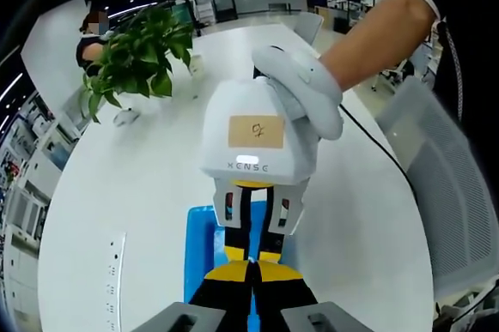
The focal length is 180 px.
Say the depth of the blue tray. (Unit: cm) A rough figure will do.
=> The camera is separated from the blue tray by 25 centimeters.
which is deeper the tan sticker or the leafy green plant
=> Of the tan sticker and the leafy green plant, the more distant from the viewpoint is the leafy green plant.
